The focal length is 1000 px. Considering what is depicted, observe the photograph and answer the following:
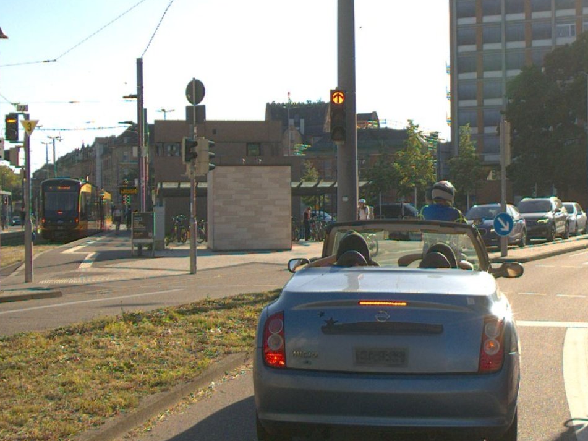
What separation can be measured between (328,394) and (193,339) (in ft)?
16.5

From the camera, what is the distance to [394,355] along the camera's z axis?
230 inches

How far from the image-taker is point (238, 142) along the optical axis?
7265 cm

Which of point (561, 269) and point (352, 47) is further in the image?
point (561, 269)

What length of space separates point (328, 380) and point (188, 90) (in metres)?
19.9

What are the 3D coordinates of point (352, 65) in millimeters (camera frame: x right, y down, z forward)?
(971, -2446, 16416)

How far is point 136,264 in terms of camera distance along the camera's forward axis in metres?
27.4

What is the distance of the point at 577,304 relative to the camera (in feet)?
50.2

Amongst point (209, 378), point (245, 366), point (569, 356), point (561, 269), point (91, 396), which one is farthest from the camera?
point (561, 269)

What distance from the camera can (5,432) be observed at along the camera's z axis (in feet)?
21.1

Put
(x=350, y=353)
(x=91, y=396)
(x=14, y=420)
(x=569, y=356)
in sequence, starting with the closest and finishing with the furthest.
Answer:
(x=350, y=353)
(x=14, y=420)
(x=91, y=396)
(x=569, y=356)

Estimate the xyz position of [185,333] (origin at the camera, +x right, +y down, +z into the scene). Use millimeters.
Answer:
(-1151, 1148, 10798)

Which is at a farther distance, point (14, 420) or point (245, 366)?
point (245, 366)

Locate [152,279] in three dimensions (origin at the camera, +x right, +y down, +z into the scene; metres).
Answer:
(-3.14, 1.25, 22.66)

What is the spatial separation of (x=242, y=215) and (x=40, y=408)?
2784 centimetres

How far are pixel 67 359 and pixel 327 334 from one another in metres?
4.02

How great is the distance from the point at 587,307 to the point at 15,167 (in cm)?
1058

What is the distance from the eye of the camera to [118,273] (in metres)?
25.0

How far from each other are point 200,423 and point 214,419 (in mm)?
114

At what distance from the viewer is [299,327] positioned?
580 cm

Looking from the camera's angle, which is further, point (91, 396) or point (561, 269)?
point (561, 269)

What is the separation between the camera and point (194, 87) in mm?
24844

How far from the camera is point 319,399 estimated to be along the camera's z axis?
18.9 ft
